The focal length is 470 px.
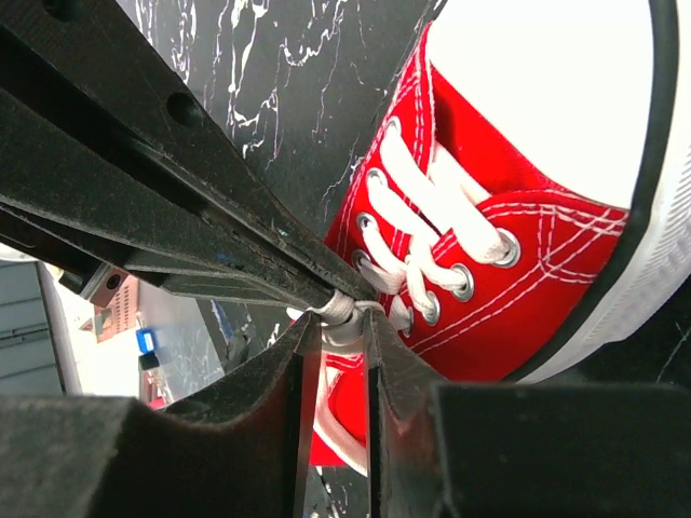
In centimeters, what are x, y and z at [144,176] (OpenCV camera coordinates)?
(-5.4, -2.2, 12.8)

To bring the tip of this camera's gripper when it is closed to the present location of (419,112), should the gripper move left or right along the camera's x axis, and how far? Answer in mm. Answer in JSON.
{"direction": "right", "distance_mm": 21}

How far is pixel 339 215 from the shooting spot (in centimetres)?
16.3

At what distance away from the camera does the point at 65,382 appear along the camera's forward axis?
219.0 centimetres

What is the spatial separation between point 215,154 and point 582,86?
9.0cm

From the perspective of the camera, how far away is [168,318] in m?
0.686

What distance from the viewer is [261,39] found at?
0.280 metres

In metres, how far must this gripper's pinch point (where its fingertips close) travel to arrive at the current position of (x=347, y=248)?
0.025

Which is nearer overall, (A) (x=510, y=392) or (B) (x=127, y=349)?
(A) (x=510, y=392)

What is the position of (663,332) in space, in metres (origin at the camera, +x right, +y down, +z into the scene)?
(0.084, 0.020, 0.120)

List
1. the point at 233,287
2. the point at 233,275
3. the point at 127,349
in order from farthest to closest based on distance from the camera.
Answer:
1. the point at 127,349
2. the point at 233,287
3. the point at 233,275

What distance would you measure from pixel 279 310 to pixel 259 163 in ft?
0.332

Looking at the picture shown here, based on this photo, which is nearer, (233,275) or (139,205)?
(139,205)

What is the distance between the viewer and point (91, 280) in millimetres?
167

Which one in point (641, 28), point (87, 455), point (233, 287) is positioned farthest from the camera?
point (233, 287)

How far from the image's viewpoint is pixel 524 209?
99 mm

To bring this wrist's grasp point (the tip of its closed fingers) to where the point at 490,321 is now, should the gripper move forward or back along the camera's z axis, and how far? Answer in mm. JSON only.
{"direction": "back", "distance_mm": 34}

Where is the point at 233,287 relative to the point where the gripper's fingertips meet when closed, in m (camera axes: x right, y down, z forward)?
(-0.037, -0.009, 0.014)

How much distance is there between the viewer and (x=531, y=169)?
97 millimetres

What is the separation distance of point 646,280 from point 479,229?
0.036 m

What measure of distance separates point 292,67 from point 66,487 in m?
0.256

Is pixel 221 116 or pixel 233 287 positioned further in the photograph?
pixel 221 116

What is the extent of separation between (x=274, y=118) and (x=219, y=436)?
0.848 feet

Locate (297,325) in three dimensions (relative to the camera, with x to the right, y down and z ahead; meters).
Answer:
(-0.013, 0.018, 0.127)

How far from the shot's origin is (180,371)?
679 mm

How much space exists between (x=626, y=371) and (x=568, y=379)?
0.065 ft

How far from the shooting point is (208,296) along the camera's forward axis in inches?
6.75
